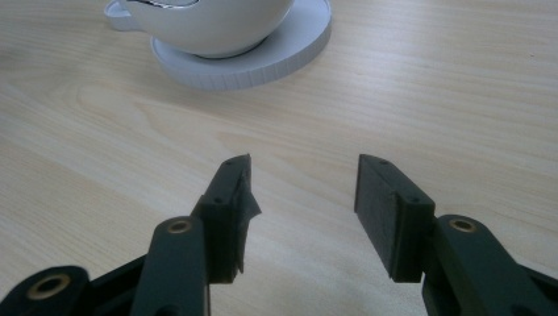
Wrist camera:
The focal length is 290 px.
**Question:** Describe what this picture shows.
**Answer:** Two dark gripper fingers are open over a light wood-grain surface, with a white rounded object on a pale grey round base partly in view at the top.

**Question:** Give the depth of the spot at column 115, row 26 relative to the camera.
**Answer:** Approximately 313 mm.

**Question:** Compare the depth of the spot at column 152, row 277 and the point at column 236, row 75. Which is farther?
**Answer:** The point at column 236, row 75.

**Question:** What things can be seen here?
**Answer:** White rounded object, pale grey round base, wood-grain surface, dark gripper fingers

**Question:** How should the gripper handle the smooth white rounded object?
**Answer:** Gently, keeping it upright

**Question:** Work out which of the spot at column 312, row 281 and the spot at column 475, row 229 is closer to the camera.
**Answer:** The spot at column 475, row 229.

